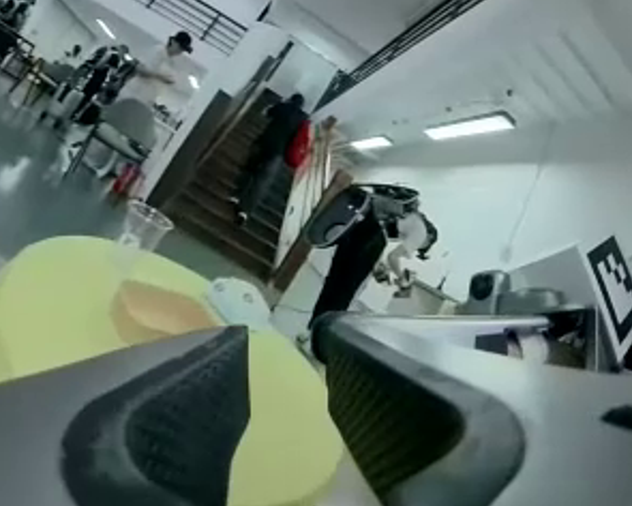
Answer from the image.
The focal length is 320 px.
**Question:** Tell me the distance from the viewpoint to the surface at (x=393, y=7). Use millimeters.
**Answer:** It's 4956 millimeters away.

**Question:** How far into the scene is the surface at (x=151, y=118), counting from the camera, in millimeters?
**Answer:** Looks like 1962 millimeters.

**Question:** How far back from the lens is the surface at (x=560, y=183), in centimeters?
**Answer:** 219.6 centimeters or so.

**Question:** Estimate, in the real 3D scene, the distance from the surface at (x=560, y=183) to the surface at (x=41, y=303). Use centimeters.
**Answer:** It's about 297.4 centimeters.

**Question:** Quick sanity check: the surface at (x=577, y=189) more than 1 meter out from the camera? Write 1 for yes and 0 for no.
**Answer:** 1

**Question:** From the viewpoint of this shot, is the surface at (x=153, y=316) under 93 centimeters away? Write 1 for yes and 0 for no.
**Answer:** 1

